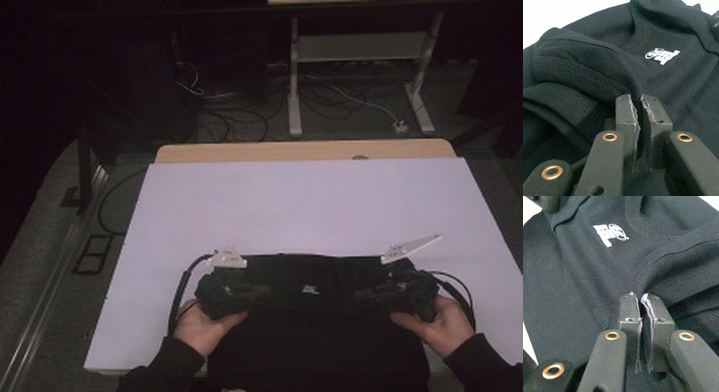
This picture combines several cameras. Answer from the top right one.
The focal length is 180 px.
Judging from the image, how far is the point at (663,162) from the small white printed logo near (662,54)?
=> 12.6 centimetres
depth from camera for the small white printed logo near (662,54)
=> 18.0 centimetres
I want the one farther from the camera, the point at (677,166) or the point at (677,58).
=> The point at (677,58)
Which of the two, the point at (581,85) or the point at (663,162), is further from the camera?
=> The point at (581,85)
